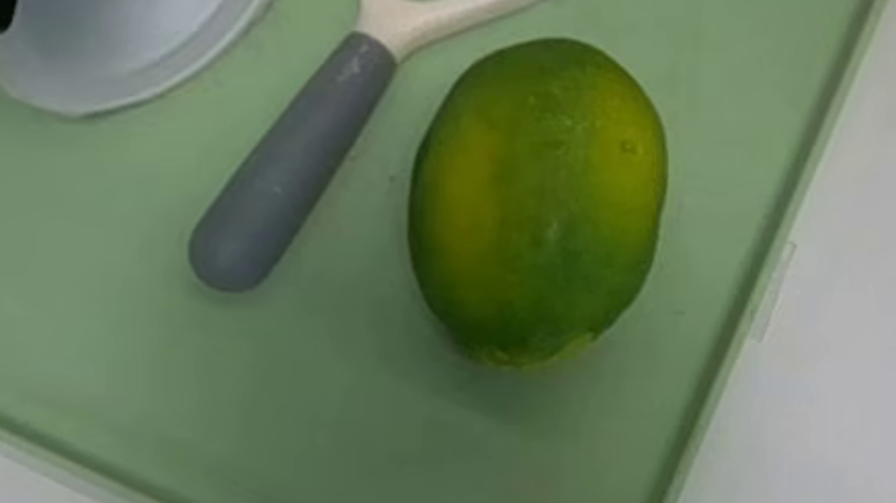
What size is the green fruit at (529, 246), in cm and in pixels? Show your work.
Real size ≈ 8.0 cm
Endpoints: (513, 365), (559, 40)
Size in pixels = √((559 − 513)² + (365 − 40)²) = 328 px
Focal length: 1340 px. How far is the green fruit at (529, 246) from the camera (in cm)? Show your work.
Distance from the camera = focal length × real size / size in pixels = 1340 × 8.0 / 328 = 32.7 cm
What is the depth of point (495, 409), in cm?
36.0
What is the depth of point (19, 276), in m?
0.395
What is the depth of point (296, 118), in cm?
37.7
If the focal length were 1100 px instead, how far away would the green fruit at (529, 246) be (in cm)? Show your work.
Distance from the camera = focal length × real size / size in pixels = 1100 × 8.0 / 328 = 26.8 cm
